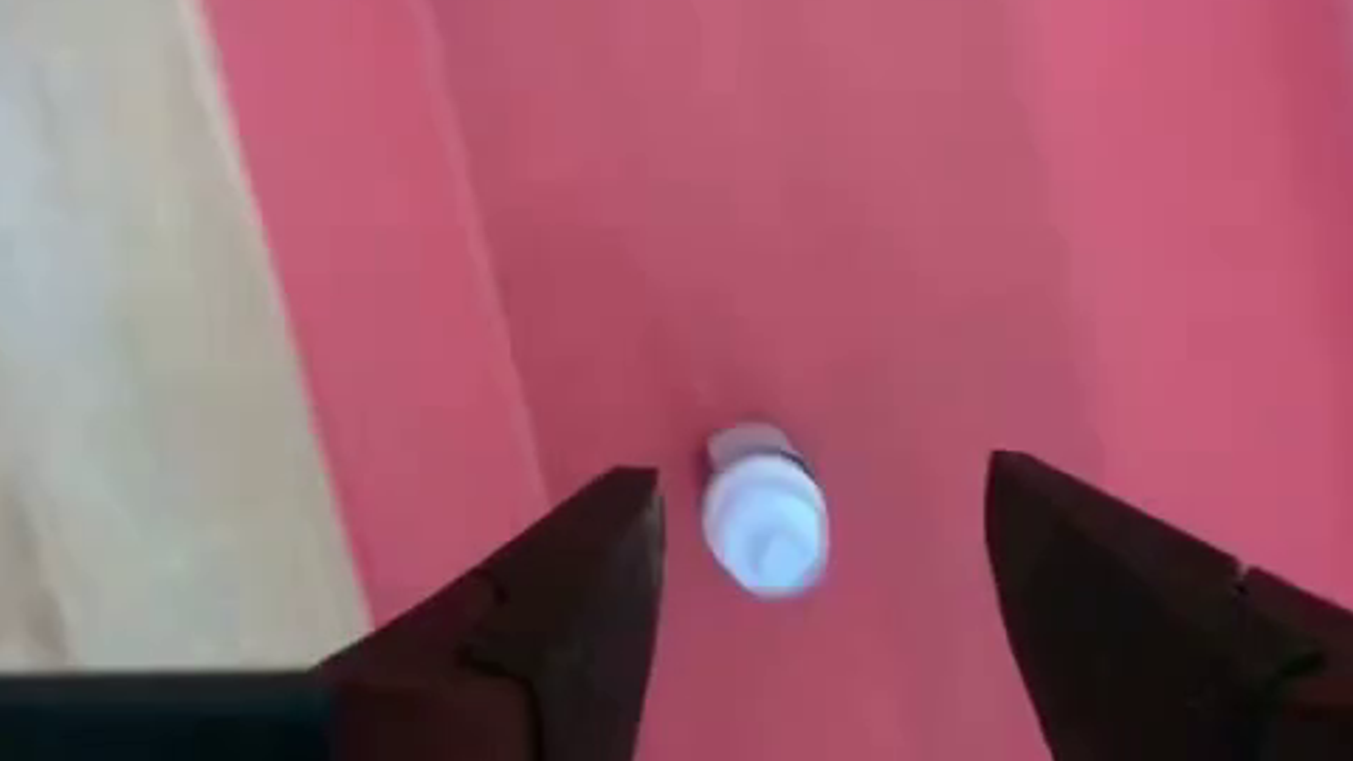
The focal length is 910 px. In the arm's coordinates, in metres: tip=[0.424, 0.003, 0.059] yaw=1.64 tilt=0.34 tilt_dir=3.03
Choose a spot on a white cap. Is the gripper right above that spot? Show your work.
White cap: pixel (765, 500)
Going straight down, the gripper lands at: (807, 459)
Gap right in the picture: about -0.006 m
Gap up in the picture: about -0.006 m
Picture right, in the arm's axes = (cos(yaw), sin(yaw)) = (cos(1.64), sin(1.64)) = (-0.069, 0.998)
Picture up, in the arm's axes = (-sin(yaw), cos(yaw)) = (-0.998, -0.069)
Move = gap right * picture right + gap up * picture up = -0.006 * (-0.069, 0.998) + (-0.006) * (-0.998, -0.069) = (0.006, -0.006) m
Target = tip + move = (0.424, 0.003) + (0.006, -0.006) = (0.430, -0.003) m
Distance to move = sqrt(0.006^2 + (-0.006)^2) = 0.008 m
Lined up (within 0.02 m)? 0.008 < 0.02, so yes
